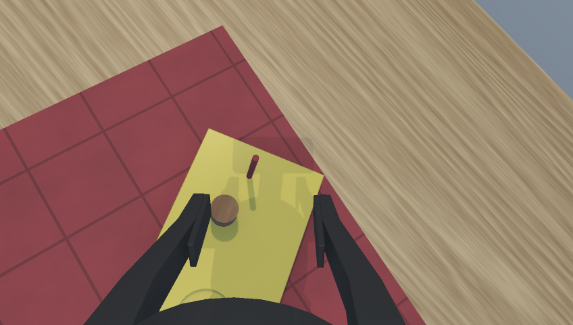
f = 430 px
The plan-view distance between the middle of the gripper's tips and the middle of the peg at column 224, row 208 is 0.9 in.
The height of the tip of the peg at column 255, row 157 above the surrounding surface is 1.8 in.
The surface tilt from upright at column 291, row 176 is 90 degrees.
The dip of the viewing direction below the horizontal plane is 71 degrees.
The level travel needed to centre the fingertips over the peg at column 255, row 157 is 1.9 in.
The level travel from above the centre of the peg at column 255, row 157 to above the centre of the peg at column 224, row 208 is 1.3 in.
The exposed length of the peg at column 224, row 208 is 0.8 in.
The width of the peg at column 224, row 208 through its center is 0.7 in.
